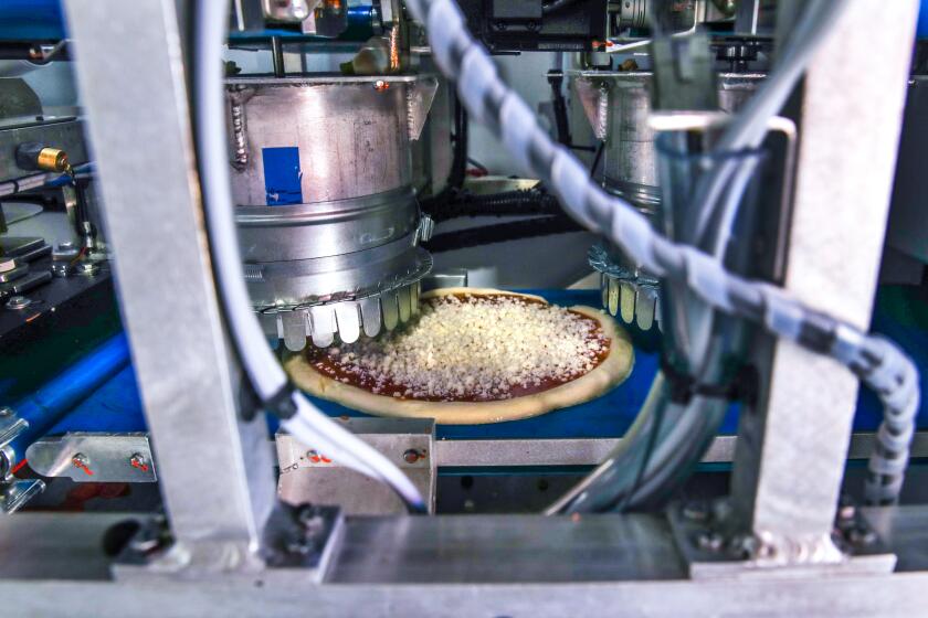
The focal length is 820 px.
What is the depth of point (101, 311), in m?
0.795
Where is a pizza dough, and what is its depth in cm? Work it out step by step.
Location: (474, 361)
Edges: (292, 377), (630, 348)
Size in the image = √((630 - 292)² + (377 - 348)²) = 339 px
Real size ≈ 30.3 cm
Depth = focal length × real size / size in the image = 820 × 30.3 / 339 = 73.3 cm
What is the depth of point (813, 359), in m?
0.355
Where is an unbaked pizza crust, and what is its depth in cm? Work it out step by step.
Location: (480, 411)
Edges: (301, 387), (632, 364)
Size in the image = √((632 - 301)² + (387 - 364)²) = 332 px
Real size ≈ 27.5 cm
Depth = focal length × real size / size in the image = 820 × 27.5 / 332 = 67.9 cm
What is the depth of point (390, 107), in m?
0.692
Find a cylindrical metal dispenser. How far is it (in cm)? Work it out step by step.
Location: (328, 202)
Edges: (322, 76), (333, 339)
Size in the image = √((333 - 322)² + (339 - 76)²) = 263 px
Real size ≈ 21.9 cm
Depth = focal length × real size / size in the image = 820 × 21.9 / 263 = 68.3 cm
